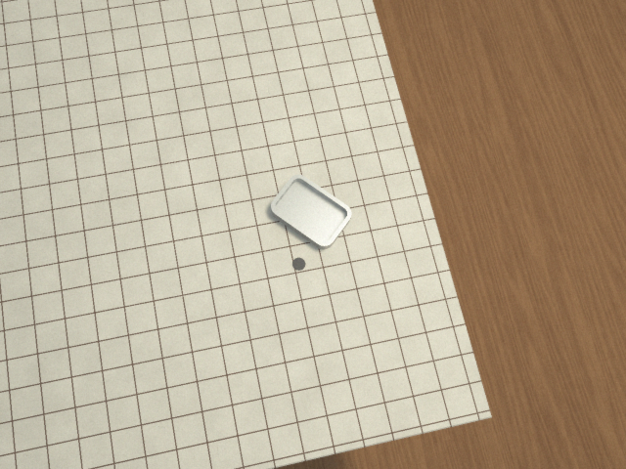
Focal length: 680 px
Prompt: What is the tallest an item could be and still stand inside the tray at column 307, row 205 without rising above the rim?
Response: About 1.5 centimeters

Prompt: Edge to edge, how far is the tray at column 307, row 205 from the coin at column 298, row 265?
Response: About 3.1 centimeters

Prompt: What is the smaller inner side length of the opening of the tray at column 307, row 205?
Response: About 7.3 centimeters

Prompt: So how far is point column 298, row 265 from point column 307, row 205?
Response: About 10.8 centimeters

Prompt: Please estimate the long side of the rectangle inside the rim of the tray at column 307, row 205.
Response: About 11.3 centimeters

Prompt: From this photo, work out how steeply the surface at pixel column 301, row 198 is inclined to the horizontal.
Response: About 0 degrees

